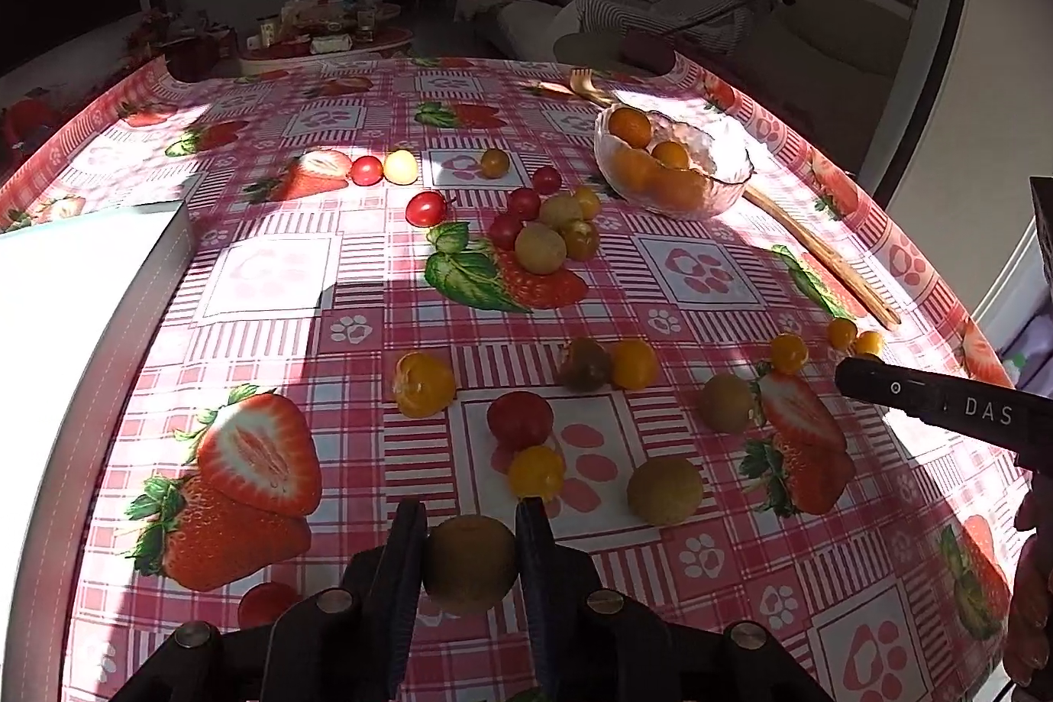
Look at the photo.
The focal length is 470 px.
<question>Express, in the camera's frame, the shift needed to bring the brown kiwi at pixel (x=468, y=562) to the location of the red tomato at pixel (x=518, y=419): left/right, up/down, forward/back. In cm, please.</question>
<answer>Right 1.7 cm, up 2.8 cm, forward 6.3 cm</answer>
<question>In the picture, does the path from the orange tomato at pixel (x=423, y=384) to the brown kiwi go down or up?</question>
<answer>Down</answer>
<question>Benchmarked against the brown kiwi, is the orange tomato at pixel (x=423, y=384) farther or closer from the viewer's standpoint?</question>
<answer>Farther</answer>
<question>Is the orange tomato at pixel (x=423, y=384) wider than 1 cm across?</question>
<answer>Yes</answer>
<question>When the brown kiwi is the comparison point, does the yellow tomato at pixel (x=534, y=471) sit farther from the camera or closer to it?</question>
<answer>Farther</answer>
